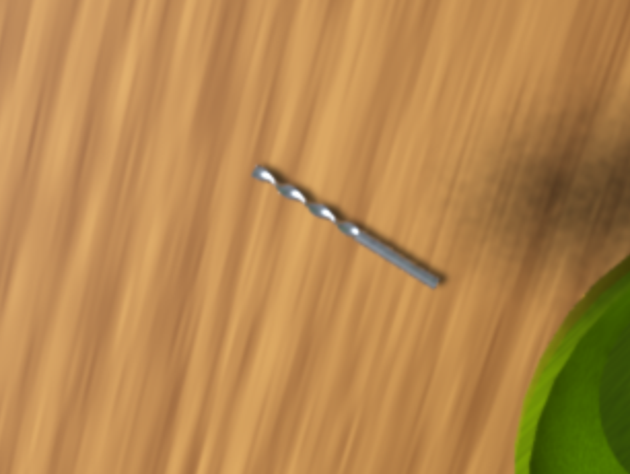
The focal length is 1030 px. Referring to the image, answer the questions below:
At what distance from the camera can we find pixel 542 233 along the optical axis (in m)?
0.247

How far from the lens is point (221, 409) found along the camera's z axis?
0.861 feet

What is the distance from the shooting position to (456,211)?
0.808 feet

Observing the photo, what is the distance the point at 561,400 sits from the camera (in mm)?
240

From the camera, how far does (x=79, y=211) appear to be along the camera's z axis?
9.87 inches

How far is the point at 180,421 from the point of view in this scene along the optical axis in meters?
0.264

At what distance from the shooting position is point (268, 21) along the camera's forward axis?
0.237 meters

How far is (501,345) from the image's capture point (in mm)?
255

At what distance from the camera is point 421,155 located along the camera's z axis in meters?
0.243
